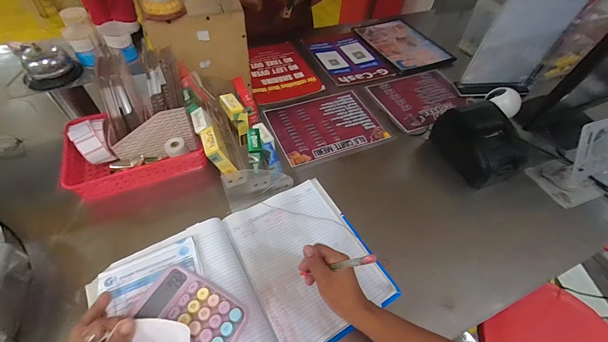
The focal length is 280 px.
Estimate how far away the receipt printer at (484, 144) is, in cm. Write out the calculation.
Endpoints: (453, 108), (505, 179)
Real size ≈ 20.6 cm
Size in the image = √((505 − 453)² + (179 − 108)²) = 88 px
Distance = focal length × real size ÷ size in the image = 280 × 20.6 ÷ 88 = 65.5 cm
